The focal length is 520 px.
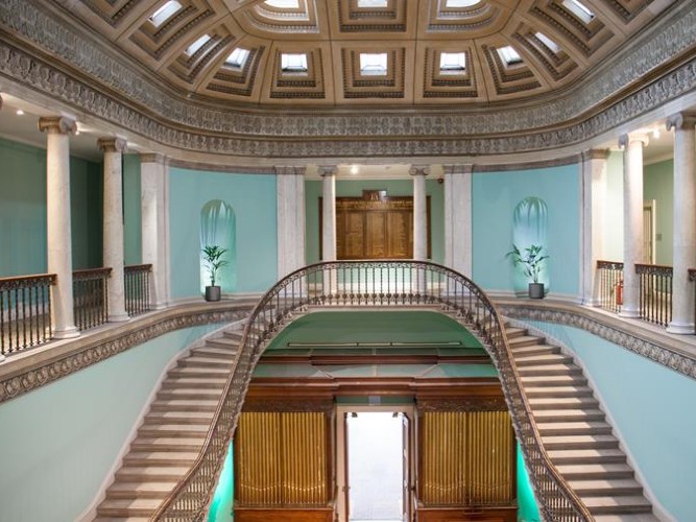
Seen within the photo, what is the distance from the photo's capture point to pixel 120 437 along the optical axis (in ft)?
29.7

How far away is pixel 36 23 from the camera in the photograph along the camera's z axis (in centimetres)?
712

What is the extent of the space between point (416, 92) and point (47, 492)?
1057 centimetres

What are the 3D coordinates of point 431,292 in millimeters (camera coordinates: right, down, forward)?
(2001, 760, 12378)

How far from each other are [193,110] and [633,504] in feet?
37.6

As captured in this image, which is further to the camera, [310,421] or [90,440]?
[310,421]

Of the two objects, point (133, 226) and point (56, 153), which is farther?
point (133, 226)

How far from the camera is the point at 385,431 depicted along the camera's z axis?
17.9 m

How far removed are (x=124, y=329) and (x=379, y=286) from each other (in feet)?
23.3

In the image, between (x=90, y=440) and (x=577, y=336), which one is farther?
(x=577, y=336)

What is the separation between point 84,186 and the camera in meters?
12.7

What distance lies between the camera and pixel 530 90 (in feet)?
39.2

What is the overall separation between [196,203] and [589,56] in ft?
29.1

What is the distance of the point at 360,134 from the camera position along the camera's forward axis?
12.9 meters

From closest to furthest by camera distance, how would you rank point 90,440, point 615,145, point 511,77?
point 90,440, point 615,145, point 511,77

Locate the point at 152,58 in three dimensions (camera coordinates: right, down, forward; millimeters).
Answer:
(-3645, -3784, 9971)

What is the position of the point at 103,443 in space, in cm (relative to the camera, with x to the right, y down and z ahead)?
(-390, 292, 856)

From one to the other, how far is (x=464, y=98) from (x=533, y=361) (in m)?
6.43

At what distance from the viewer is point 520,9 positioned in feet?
32.2

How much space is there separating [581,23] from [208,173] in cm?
851

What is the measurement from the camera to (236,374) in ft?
31.2

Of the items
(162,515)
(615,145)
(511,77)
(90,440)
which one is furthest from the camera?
(511,77)

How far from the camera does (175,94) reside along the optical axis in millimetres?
11396
